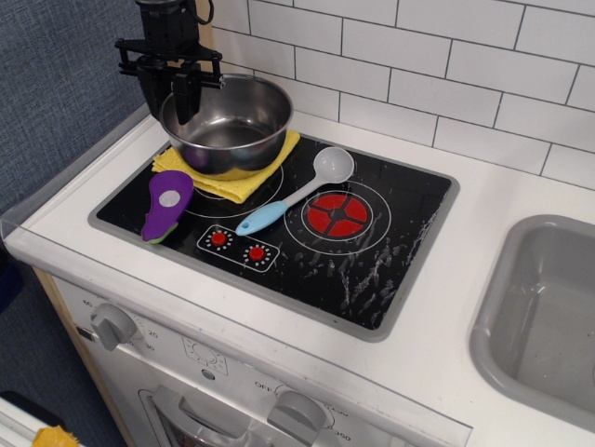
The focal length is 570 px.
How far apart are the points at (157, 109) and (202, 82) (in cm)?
5.8
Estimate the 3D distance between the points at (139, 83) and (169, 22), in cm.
6.8
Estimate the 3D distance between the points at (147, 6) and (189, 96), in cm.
8.1
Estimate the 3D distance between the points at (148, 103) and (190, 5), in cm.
9.6
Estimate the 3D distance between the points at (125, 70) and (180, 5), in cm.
8.5
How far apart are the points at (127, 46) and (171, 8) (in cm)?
6.2
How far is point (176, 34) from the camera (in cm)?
48.3
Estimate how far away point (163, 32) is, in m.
0.48
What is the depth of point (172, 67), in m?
0.51
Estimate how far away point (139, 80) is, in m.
0.51
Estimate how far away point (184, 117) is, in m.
0.52
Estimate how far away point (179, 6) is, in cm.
47.9
